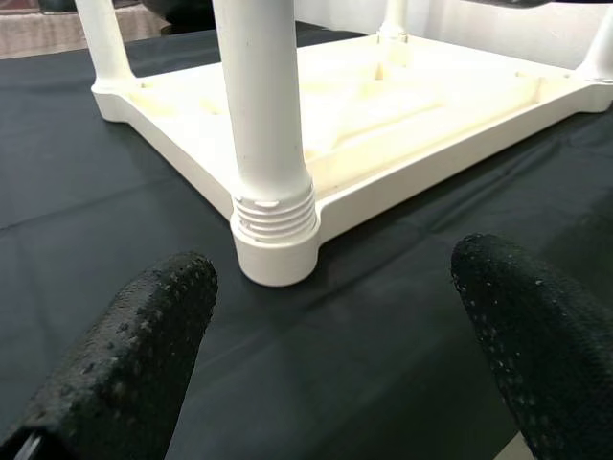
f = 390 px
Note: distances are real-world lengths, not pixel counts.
The distance from the point at (279, 149) to the point at (130, 370) is 14 centimetres.
Between the point at (306, 358) and the point at (130, 370), the nearer to the camera turns out to be the point at (130, 370).
Of the point at (518, 80) and the point at (279, 149), the more distant from the viewpoint is the point at (518, 80).
In this image, the depth of the point at (136, 254) is roughly 25 centimetres.
Looking at the point at (193, 266) and the point at (104, 348), the camera sits closer to the point at (104, 348).
